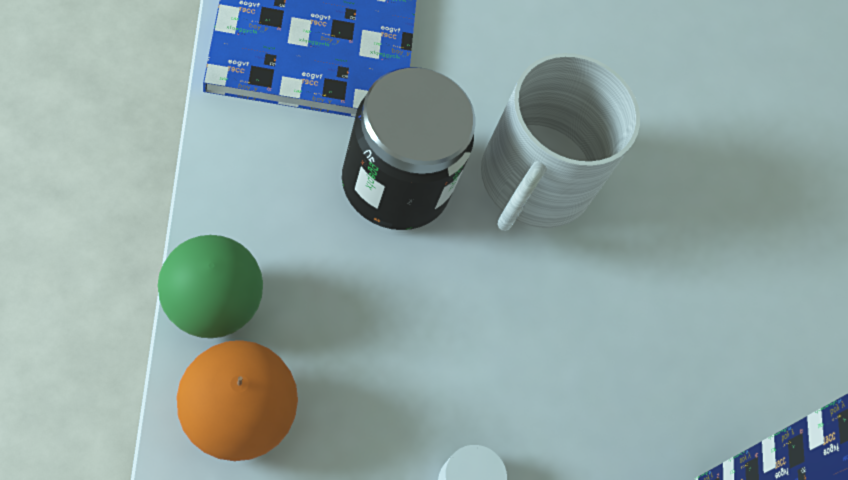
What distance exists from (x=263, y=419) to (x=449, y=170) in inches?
7.97

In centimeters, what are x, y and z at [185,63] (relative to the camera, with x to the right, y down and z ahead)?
(-36.7, -27.1, 166.2)

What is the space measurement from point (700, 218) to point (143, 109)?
40.24 inches

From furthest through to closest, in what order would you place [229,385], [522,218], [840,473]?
[522,218], [229,385], [840,473]

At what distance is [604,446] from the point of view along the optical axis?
737 mm

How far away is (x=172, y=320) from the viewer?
683 millimetres

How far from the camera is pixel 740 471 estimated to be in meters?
0.672

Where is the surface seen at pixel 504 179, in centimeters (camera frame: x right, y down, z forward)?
(5.7, -4.3, 77.2)

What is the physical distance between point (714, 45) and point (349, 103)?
1.062 feet

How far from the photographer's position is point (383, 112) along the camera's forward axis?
27.62 inches

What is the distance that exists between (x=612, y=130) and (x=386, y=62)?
178 mm

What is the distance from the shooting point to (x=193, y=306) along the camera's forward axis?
66.6 cm

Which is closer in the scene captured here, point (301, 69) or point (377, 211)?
point (377, 211)

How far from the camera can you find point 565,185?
2.432ft

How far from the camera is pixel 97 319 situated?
146.5 cm

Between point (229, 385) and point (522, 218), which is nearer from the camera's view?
point (229, 385)

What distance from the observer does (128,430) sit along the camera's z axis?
4.626 feet
